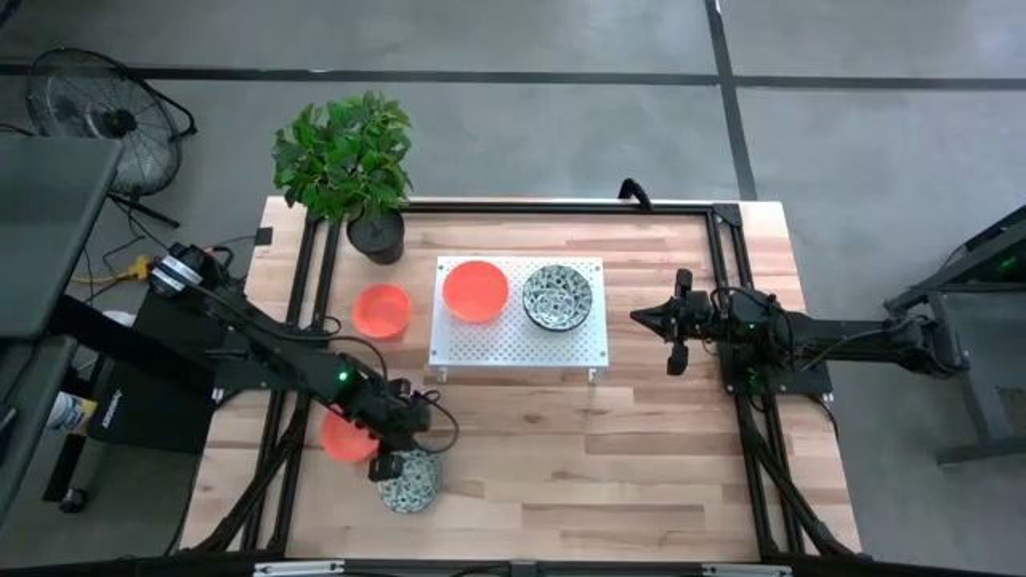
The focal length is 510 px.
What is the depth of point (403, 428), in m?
0.76
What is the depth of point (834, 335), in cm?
82.9
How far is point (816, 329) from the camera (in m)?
0.84
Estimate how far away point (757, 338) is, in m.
0.92
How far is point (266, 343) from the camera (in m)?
0.69
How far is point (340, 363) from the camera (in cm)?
74.2
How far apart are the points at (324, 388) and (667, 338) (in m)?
0.57
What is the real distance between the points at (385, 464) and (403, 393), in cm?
12.9
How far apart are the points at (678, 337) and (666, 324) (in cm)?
3.0
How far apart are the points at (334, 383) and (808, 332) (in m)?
0.76
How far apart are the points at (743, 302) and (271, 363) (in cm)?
78.8
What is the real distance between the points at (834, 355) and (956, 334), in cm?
17.7
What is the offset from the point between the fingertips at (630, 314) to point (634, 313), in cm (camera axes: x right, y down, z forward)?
0.4, -0.3, -0.6
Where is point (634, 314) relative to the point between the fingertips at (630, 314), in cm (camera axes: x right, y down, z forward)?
0.4, 0.0, -0.8
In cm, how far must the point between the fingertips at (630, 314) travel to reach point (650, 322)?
3.7
